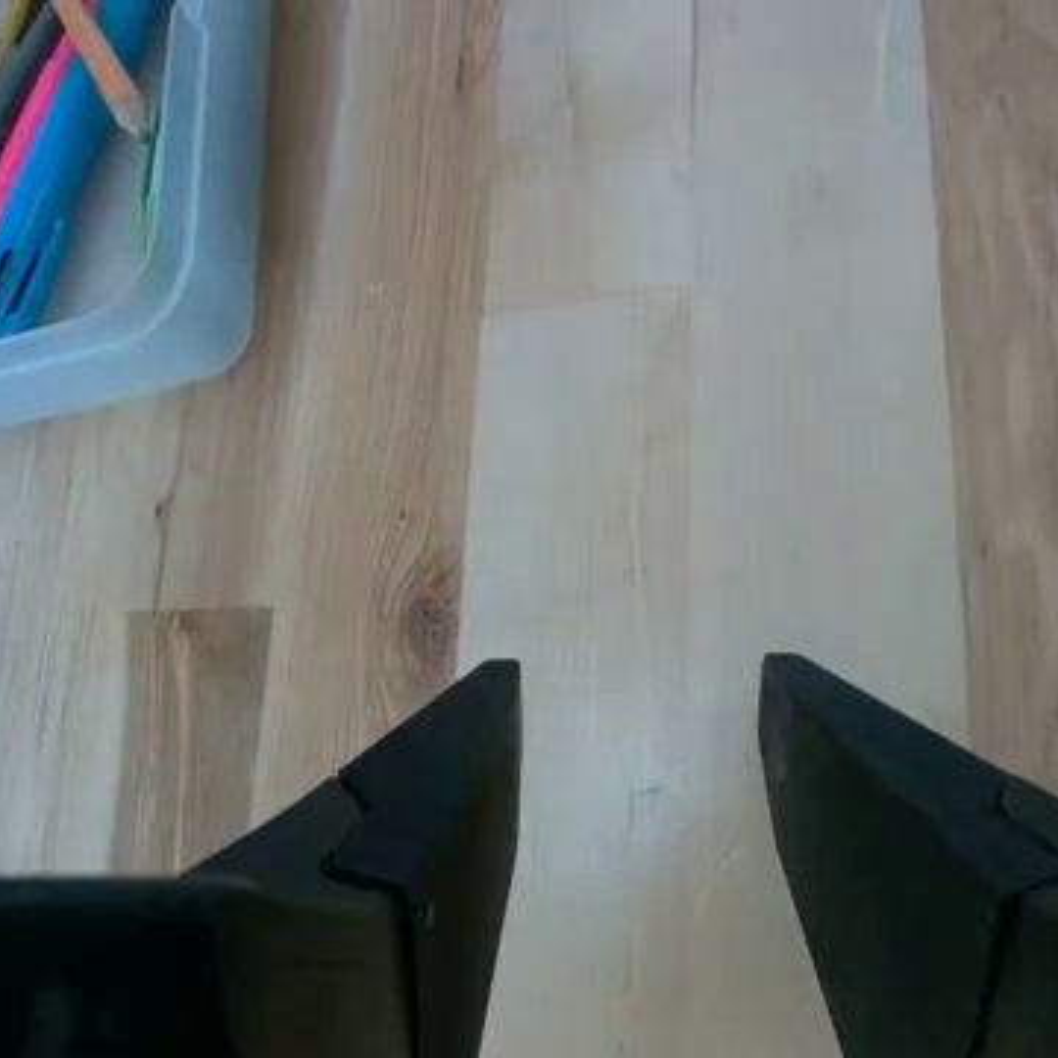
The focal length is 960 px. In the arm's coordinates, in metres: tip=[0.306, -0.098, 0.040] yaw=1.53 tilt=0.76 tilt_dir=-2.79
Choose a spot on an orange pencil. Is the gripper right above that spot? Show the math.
Orange pencil: at (124, 101)
Where the gripper would land: (731, 753)
Error right in the picture ≈ -0.137 m
Error up in the picture ≈ 0.163 m
Picture right, in the arm's axes = (cos(yaw), sin(yaw)) = (cos(1.53), sin(1.53)) = (0.041, 0.999)
Picture up, in the arm's axes = (-sin(yaw), cos(yaw)) = (-0.999, 0.041)
Move = error right · picture right + error up · picture up = -0.137 · (0.041, 0.999) + 0.163 · (-0.999, 0.041) = (-0.168, -0.130) m
Goal = tip + move = (0.306, -0.098) + (-0.168, -0.130) = (0.138, -0.228) m
Length of the move = √((-0.168)² + (-0.130)²) = 0.212 m
Lined up (within 0.02 m)? 0.212 ≥ 0.02, so no
